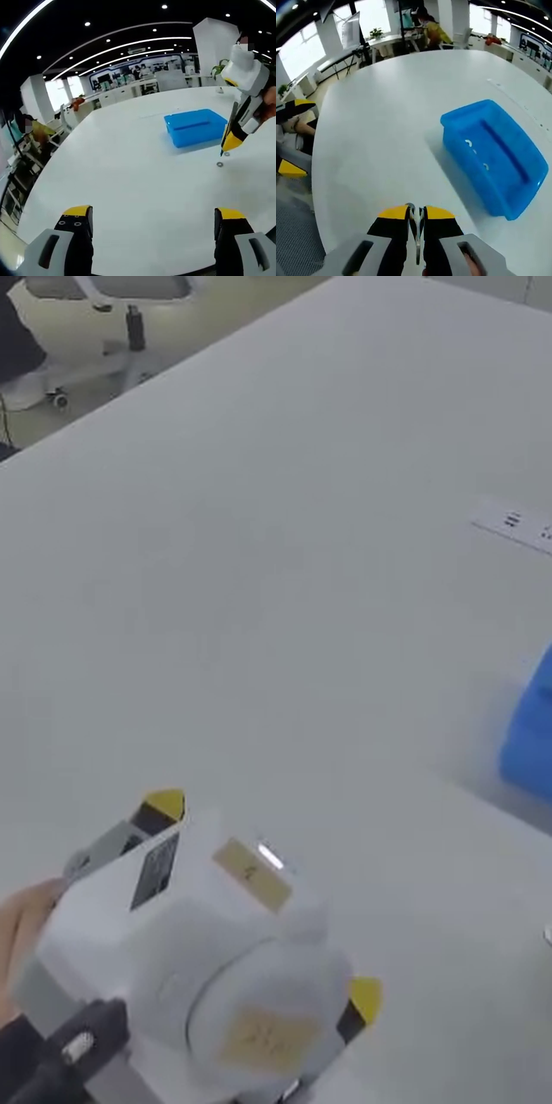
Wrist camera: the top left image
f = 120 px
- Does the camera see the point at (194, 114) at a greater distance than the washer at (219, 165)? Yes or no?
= Yes.
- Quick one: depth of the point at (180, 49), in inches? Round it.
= 171
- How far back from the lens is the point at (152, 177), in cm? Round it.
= 25
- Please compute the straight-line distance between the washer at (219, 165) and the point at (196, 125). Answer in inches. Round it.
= 8
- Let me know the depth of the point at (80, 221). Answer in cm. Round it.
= 7
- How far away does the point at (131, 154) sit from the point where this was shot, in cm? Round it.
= 35
